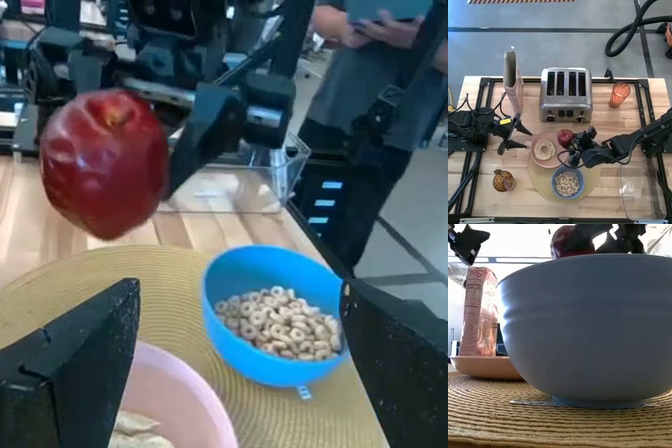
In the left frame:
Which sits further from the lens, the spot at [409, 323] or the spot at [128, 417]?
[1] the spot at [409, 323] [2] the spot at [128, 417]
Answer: [2]
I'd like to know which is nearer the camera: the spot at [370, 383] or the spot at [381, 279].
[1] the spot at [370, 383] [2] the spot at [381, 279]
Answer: [1]
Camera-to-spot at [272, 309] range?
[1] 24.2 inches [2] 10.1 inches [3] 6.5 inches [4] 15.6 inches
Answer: [4]
